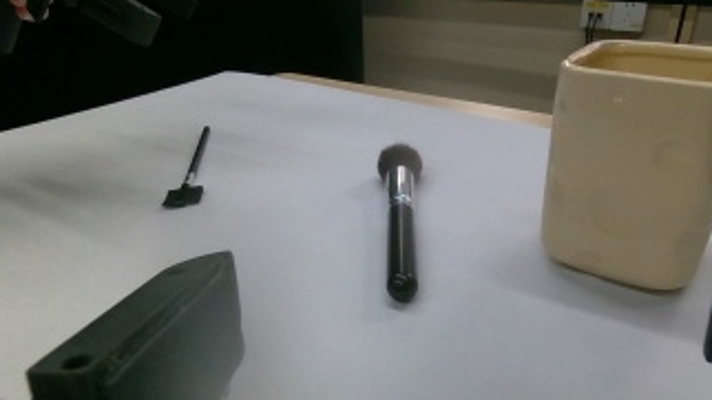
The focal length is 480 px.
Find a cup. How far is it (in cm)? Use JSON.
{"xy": [655, 98], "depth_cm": 19.9}
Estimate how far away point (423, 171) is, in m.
0.384
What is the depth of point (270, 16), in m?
1.330
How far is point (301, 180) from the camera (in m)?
0.375
